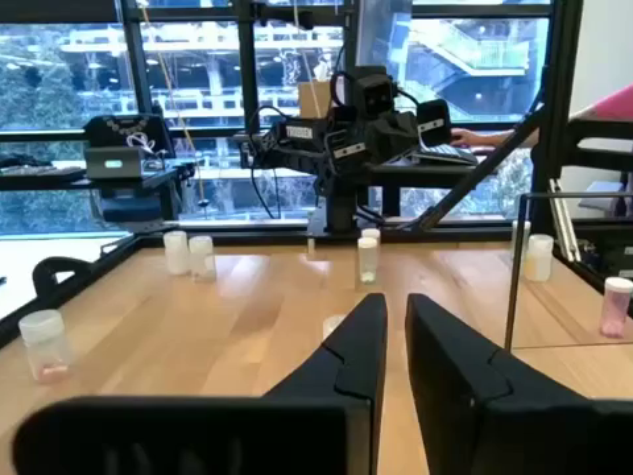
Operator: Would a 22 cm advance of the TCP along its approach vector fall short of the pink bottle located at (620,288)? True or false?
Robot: true
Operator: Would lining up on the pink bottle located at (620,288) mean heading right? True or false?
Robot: true
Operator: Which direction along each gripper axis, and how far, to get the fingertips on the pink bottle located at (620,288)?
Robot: 26.5 cm right / 14.3 cm down / 30.9 cm forward
